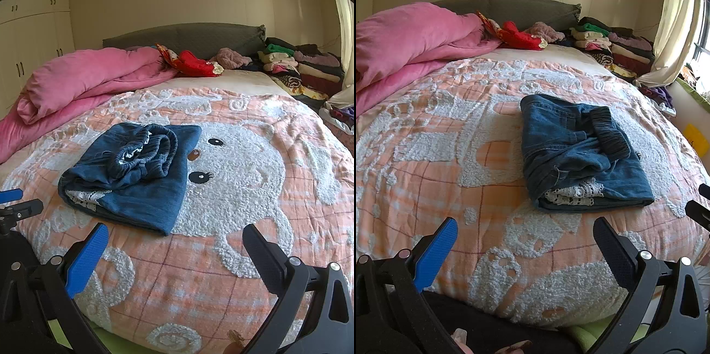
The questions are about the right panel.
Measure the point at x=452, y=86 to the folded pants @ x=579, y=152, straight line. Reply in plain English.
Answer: That's roughly 309 mm.
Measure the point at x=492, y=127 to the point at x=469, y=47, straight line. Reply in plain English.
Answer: That's roughly 644 mm.
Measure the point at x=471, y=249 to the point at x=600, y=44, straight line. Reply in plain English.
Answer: That's roughly 1888 mm.
